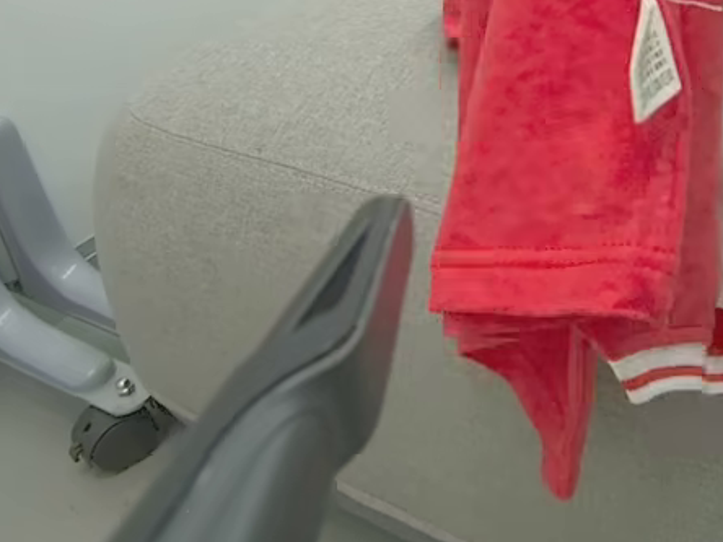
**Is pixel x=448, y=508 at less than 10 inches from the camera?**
no

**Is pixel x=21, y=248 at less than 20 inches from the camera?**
no

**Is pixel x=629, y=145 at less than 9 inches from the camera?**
yes

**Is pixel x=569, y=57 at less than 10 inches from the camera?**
yes

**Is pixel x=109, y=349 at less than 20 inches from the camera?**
no

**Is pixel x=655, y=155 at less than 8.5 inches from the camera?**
yes

